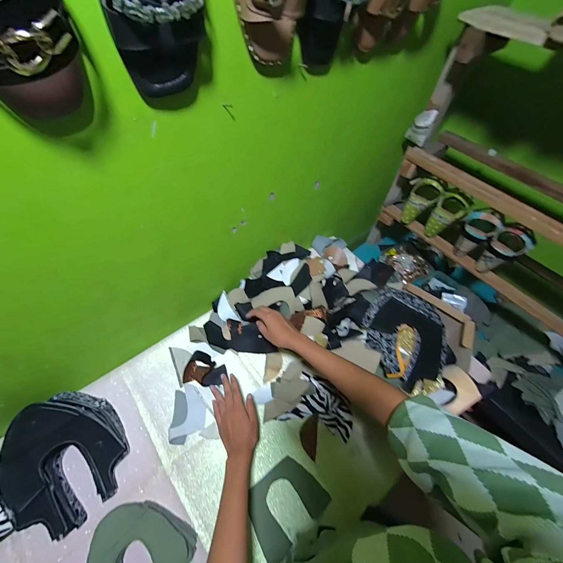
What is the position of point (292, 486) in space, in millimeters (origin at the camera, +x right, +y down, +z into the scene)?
(23, 444, 543)

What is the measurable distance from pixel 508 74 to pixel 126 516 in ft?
4.83

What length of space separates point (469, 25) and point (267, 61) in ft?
1.57

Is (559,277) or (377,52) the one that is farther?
(559,277)

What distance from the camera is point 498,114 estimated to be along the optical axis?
0.89m

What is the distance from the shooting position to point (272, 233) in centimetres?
69.9

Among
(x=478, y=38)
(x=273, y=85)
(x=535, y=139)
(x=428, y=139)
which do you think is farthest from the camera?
(x=535, y=139)

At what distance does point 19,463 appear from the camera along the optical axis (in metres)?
0.49

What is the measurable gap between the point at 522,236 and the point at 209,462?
0.94 meters

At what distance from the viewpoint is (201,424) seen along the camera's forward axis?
59.6 centimetres

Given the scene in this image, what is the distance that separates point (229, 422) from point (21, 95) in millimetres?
557

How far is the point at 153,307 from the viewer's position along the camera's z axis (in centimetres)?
61.4

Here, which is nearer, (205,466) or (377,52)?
(377,52)

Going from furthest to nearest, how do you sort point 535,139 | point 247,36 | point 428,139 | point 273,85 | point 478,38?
point 535,139
point 428,139
point 478,38
point 273,85
point 247,36

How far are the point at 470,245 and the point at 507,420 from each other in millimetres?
546

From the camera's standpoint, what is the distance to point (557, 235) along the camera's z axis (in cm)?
56.8

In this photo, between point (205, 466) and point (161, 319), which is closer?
point (205, 466)

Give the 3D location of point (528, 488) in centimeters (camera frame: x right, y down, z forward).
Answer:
(19.9, 16.7, 20.3)

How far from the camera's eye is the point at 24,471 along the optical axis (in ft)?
1.61

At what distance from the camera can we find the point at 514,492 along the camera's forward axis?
0.676ft

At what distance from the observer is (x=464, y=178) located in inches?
26.08

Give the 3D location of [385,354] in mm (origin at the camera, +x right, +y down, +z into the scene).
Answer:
(240, 168, 579)

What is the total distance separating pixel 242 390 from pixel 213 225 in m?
0.42
